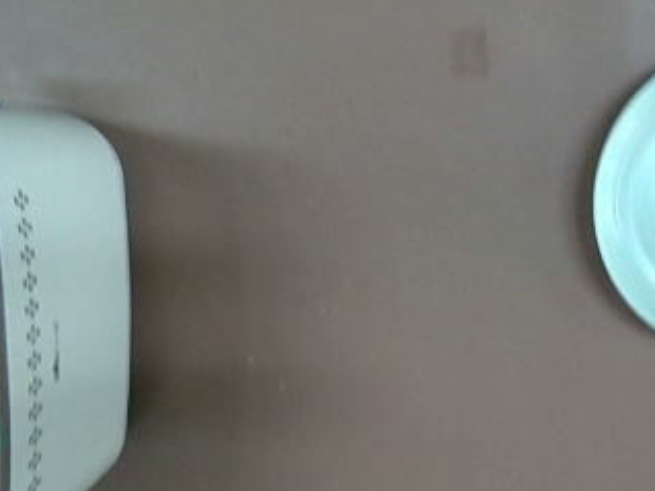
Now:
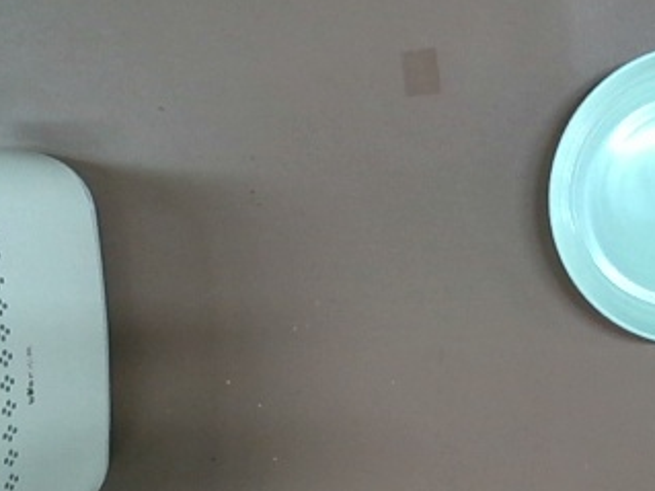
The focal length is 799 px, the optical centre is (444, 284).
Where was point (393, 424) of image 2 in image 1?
[416, 412]
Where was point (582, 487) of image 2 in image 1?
[603, 486]
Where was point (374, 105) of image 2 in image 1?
[418, 84]
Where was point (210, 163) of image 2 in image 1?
[244, 134]
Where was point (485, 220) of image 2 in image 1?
[525, 211]
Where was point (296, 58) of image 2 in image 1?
[340, 29]
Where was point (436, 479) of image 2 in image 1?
[456, 469]
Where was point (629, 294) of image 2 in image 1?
out of view
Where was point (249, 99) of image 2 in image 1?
[288, 70]
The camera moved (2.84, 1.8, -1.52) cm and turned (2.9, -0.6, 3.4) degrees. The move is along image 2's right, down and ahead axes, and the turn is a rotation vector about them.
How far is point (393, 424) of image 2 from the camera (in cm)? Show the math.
Same point in image 1: (416, 412)
Lens distortion: small
Corrected for the turn = (416, 412) rotated by (-2.9, 0.6, -3.4) degrees = (433, 455)
Parallax in x = 433 - 393 = 40 px
Pixels from centre = 433 - 444 = -11 px
Depth = (focal length × move right - pixels from centre × move ahead) / parallax = (799 × 2.84 - (-11) × (-1.52)) / 40 = (2269.16 - 16.72) / 40 = 2252.44 / 40 = 56.3 cm
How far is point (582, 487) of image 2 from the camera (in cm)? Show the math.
Same point in image 1: (603, 486)
Lens distortion: small
Corrected for the turn = (603, 486) rotated by (-2.9, 0.6, -3.4) degrees = (627, 520)
Parallax in x = 627 - 582 = 45 px
Pixels from centre = 627 - 444 = 183 px
Depth = (focal length × move right - pixels from centre × move ahead) / parallax = (799 × 2.84 - 183 × (-1.52)) / 45 = (2269.16 - (-278.16)) / 45 = 2547.32 / 45 = 56.6 cm
